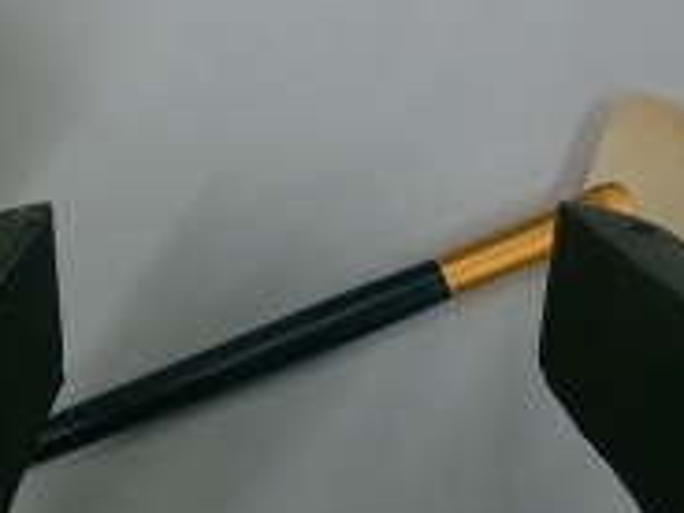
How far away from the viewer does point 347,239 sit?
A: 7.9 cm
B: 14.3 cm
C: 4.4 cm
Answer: B
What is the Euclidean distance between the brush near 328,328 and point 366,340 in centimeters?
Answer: 0.9 cm
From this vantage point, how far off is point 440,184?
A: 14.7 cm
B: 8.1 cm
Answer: A
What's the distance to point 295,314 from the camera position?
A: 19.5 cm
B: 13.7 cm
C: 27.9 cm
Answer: B
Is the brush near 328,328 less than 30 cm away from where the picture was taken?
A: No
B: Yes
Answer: B
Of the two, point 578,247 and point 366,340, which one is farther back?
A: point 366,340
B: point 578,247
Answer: A
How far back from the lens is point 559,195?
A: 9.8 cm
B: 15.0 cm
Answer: B
